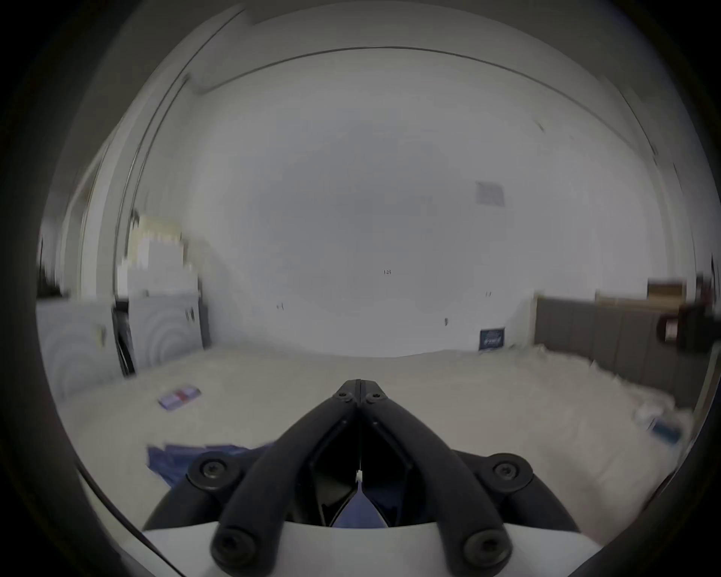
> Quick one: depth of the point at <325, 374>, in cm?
Approx. 88.8 centimeters.
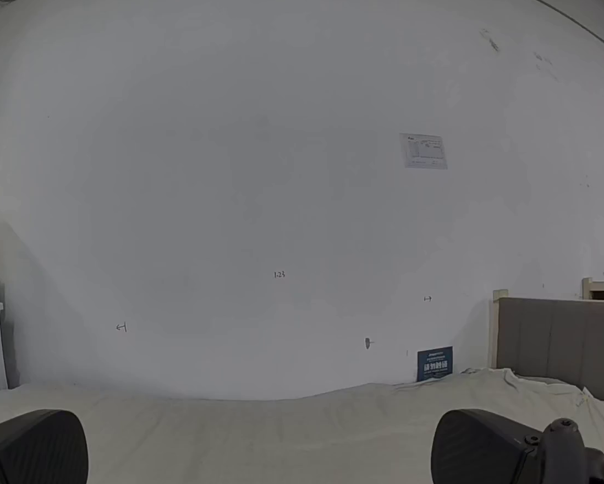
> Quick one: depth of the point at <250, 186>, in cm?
Approx. 120.7 centimeters.
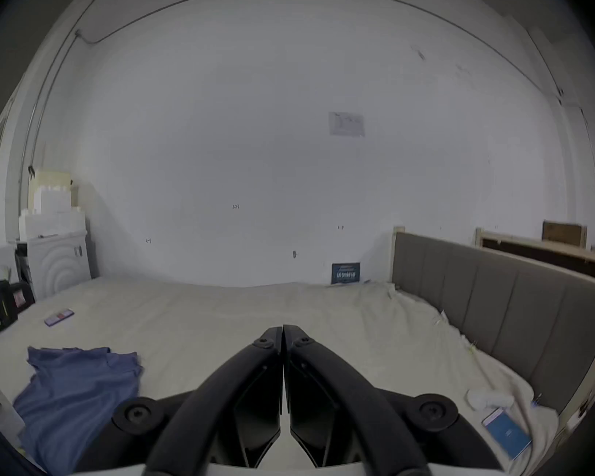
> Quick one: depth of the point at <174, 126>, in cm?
Approx. 108.1 centimeters.
